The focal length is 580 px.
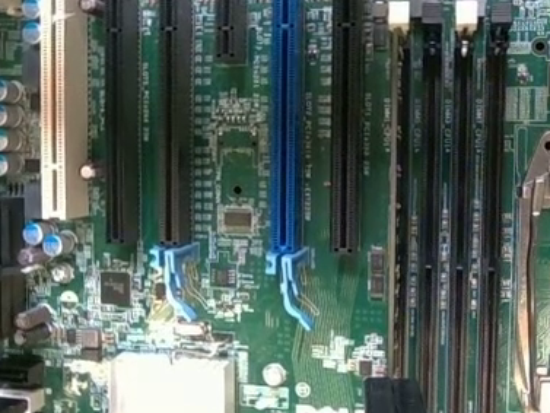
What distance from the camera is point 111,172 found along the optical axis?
0.21 m

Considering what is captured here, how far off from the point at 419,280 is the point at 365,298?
2.0 centimetres

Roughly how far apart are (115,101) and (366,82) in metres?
0.09

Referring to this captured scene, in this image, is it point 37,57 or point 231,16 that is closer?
point 231,16

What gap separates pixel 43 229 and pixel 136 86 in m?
0.06

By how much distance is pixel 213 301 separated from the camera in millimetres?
215

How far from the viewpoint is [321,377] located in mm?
206

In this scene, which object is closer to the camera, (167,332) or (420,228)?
(420,228)

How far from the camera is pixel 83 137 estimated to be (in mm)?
218

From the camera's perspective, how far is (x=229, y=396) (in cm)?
21.1

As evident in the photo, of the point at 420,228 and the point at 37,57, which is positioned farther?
the point at 37,57

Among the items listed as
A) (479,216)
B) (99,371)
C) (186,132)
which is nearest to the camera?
(479,216)

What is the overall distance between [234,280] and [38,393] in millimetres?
90

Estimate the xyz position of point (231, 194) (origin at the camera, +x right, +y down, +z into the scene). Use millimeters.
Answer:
(-15, -4, 210)

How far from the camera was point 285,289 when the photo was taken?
0.626 feet

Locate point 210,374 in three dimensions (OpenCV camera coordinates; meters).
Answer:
(-0.022, 0.058, 0.207)

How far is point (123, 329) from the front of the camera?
0.740 feet

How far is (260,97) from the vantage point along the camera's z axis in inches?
8.02

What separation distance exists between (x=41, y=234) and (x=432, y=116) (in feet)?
0.48

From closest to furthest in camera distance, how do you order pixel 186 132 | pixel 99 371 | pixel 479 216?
1. pixel 479 216
2. pixel 186 132
3. pixel 99 371

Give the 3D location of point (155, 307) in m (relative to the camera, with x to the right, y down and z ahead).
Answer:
(-0.044, 0.037, 0.221)

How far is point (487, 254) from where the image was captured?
184 millimetres

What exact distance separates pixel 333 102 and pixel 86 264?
112mm
